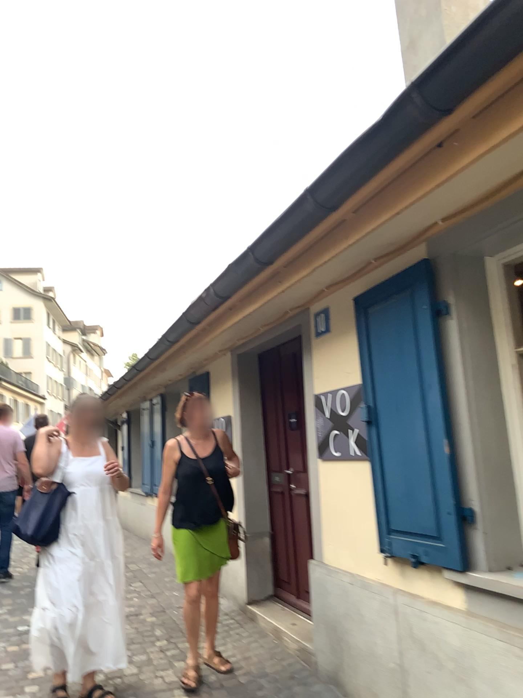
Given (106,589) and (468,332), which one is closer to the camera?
(468,332)

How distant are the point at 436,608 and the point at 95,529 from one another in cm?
184

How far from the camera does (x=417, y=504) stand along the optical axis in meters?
2.44

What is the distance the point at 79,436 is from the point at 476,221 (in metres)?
2.36

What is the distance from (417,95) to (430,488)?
4.84 ft

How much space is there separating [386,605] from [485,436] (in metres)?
1.00

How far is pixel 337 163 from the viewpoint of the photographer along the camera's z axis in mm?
2156

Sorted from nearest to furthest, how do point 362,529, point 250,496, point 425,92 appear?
point 425,92
point 362,529
point 250,496

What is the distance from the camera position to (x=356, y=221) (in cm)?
244

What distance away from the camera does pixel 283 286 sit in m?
3.19

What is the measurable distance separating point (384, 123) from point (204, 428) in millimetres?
2320

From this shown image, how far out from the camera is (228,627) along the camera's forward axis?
4184mm

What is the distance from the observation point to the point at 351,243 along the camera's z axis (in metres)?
2.51

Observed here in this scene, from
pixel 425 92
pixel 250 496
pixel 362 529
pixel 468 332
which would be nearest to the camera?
pixel 425 92

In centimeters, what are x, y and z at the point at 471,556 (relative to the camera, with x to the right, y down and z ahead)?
(79, 79, 219)

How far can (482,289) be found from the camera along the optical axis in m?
2.38

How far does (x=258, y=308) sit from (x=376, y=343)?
1.11 m

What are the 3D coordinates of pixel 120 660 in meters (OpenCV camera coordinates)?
(-0.83, 1.81, 3.38)

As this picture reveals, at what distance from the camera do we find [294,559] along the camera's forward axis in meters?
4.35

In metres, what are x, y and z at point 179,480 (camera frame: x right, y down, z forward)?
(-0.52, 0.83, 3.63)

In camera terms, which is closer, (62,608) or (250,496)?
(62,608)

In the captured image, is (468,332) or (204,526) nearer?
(468,332)

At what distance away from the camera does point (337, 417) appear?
319 cm
